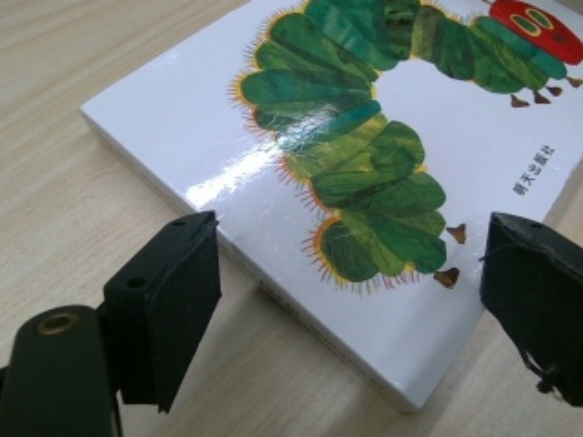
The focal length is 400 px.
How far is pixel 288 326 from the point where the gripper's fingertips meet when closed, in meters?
0.030

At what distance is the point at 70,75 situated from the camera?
154 millimetres

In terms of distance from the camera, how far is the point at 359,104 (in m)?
0.133

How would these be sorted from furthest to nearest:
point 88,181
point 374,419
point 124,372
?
1. point 88,181
2. point 374,419
3. point 124,372

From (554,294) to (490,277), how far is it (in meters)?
0.020

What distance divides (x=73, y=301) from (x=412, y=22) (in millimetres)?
153

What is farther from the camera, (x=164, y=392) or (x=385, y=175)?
(x=385, y=175)

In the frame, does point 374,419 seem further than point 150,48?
No

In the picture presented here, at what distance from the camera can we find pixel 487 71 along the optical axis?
0.467 ft

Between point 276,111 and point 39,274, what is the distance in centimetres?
8.6

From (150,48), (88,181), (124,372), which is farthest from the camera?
(150,48)

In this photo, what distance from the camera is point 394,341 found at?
0.337ft

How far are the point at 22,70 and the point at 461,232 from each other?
0.543 feet

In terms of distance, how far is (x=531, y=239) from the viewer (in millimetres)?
78

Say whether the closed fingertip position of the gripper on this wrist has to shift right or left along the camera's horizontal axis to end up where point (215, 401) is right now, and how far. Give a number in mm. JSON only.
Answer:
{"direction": "left", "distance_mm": 38}

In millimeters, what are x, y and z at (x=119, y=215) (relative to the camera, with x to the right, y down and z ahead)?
(-54, -1, 129)

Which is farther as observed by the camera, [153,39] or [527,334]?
[153,39]

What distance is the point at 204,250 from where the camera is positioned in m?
0.081

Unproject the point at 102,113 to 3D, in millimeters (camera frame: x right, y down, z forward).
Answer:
(-59, -33, 128)

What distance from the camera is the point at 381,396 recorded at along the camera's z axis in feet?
0.350

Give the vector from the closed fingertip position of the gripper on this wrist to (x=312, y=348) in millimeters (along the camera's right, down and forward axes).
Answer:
(-11, 30, 1)

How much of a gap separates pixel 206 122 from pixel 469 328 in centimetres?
9.7

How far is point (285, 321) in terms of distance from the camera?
0.116 meters

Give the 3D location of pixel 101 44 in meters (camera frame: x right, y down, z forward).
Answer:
(-0.075, -0.069, 0.161)

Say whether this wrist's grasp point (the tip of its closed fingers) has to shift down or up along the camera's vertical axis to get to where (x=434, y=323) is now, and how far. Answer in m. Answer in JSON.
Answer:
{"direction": "down", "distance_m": 0.020}

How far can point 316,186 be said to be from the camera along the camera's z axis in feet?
0.392
